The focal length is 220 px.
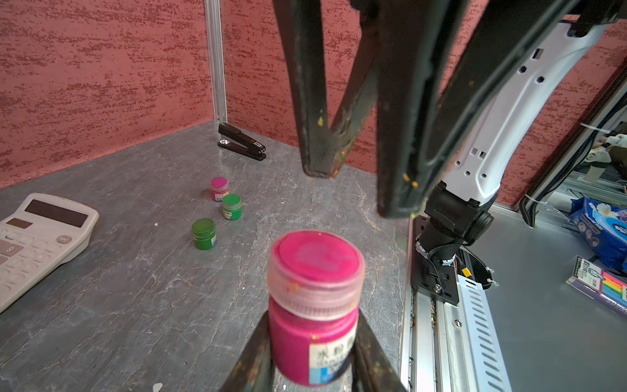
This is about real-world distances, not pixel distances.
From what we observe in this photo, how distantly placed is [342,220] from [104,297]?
0.389 m

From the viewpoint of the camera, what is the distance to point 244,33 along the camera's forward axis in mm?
694

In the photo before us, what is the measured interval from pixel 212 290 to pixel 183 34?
0.687 metres

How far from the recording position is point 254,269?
0.347 meters

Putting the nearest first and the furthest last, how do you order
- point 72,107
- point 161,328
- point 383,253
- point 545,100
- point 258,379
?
point 258,379
point 545,100
point 161,328
point 383,253
point 72,107

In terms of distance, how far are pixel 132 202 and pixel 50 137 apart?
23.8 cm

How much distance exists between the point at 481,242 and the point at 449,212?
0.244m

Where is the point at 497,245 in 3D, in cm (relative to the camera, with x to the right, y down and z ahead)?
(40.7, 10.5, 48.1)

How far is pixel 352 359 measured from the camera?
0.253 feet

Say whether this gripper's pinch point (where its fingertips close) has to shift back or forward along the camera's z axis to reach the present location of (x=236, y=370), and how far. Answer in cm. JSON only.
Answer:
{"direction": "back", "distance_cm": 3.1}

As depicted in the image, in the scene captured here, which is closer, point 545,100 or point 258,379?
point 258,379

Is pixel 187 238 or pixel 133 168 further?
pixel 133 168

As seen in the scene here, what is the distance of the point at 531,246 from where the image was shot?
0.497m

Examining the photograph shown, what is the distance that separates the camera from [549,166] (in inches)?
21.44

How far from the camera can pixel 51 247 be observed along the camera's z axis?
29.5cm

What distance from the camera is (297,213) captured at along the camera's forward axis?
46.7 centimetres

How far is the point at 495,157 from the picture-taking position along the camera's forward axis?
0.261m

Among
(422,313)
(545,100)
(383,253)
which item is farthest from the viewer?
(383,253)

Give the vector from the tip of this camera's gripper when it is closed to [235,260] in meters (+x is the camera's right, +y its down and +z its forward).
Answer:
(-0.121, 0.050, 0.258)

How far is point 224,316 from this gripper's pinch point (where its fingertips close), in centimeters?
24.1

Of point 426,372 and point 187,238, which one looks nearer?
point 426,372

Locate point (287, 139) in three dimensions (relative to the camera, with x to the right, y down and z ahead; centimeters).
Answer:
(-8.6, -18.7, 80.6)

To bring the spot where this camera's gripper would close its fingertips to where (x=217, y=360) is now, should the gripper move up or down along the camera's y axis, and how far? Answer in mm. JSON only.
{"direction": "down", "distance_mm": 125}

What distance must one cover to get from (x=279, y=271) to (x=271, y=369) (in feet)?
0.143

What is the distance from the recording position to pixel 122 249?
33.7 cm

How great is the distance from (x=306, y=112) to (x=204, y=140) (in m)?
0.681

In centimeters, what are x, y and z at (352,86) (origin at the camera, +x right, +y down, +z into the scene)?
(1.7, -4.0, 8.8)
